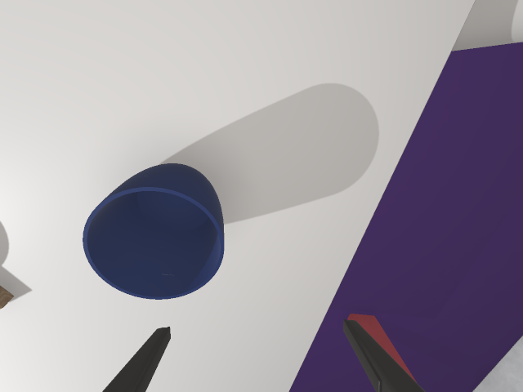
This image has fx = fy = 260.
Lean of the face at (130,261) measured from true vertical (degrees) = 3
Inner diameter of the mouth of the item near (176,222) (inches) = 2.9
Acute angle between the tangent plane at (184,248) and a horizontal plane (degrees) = 81
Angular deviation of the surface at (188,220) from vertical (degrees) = 90
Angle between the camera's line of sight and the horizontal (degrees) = 65
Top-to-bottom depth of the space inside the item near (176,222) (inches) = 2.6
